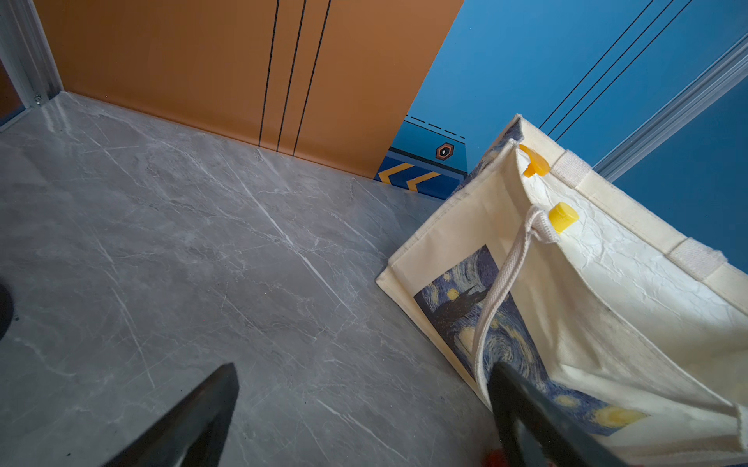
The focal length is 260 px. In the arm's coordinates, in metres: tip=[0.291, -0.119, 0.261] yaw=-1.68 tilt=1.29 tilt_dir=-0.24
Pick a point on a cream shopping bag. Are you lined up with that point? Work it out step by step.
Cream shopping bag: at (640, 378)
Going straight down, the gripper lands at: (260, 460)
Gap right in the picture ≈ 0.216 m
Gap up in the picture ≈ 0.030 m
Picture right, in the arm's axes = (cos(yaw), sin(yaw)) = (cos(-1.68), sin(-1.68)) = (-0.109, -0.994)
Picture up, in the arm's axes = (-sin(yaw), cos(yaw)) = (0.994, -0.109)
Move = gap right × picture right + gap up × picture up = 0.216 × (-0.109, -0.994) + 0.030 × (0.994, -0.109) = (0.006, -0.218) m
New position = tip + move = (0.291, -0.119) + (0.006, -0.218) = (0.297, -0.337) m
Distance to move = √(0.006² + (-0.218)²) = 0.218 m
Lined up (within 0.02 m)? 0.218 ≥ 0.02, so no
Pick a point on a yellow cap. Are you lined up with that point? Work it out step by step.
Yellow cap: at (562, 216)
Going straight down, the gripper lands at: (260, 460)
Gap right in the picture ≈ 0.264 m
Gap up in the picture ≈ 0.205 m
Picture right, in the arm's axes = (cos(yaw), sin(yaw)) = (cos(-1.68), sin(-1.68)) = (-0.109, -0.994)
Picture up, in the arm's axes = (-sin(yaw), cos(yaw)) = (0.994, -0.109)
Move = gap right × picture right + gap up × picture up = 0.264 × (-0.109, -0.994) + 0.205 × (0.994, -0.109) = (0.175, -0.285) m
New position = tip + move = (0.291, -0.119) + (0.175, -0.285) = (0.466, -0.404) m
Distance to move = √(0.175² + (-0.285)²) = 0.334 m
Lined up (within 0.02 m)? 0.334 ≥ 0.02, so no
